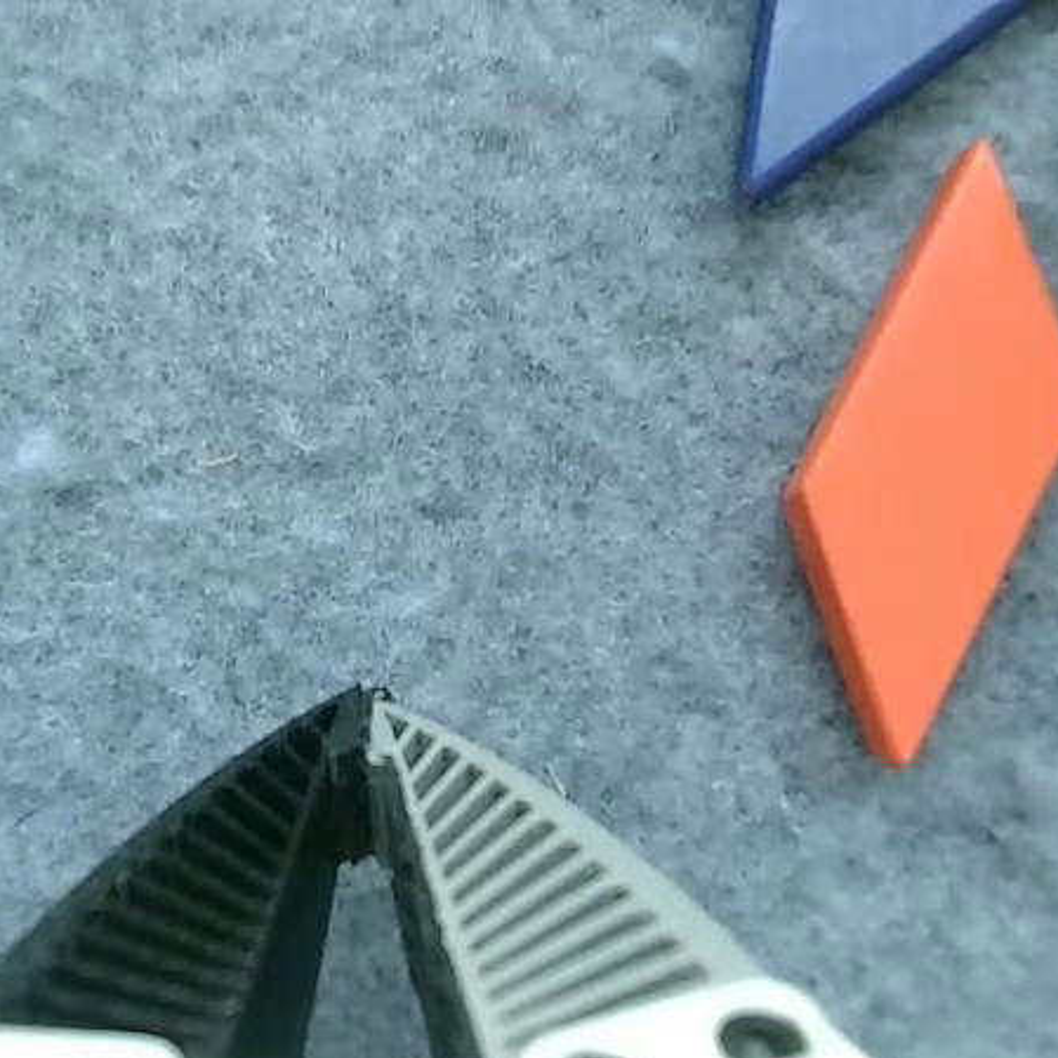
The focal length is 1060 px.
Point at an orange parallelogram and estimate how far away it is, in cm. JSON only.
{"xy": [936, 448], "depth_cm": 12.4}
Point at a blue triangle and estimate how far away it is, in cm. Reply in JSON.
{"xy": [854, 62], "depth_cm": 12.8}
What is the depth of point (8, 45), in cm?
14.4
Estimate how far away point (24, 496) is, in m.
0.139
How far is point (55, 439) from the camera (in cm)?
13.9
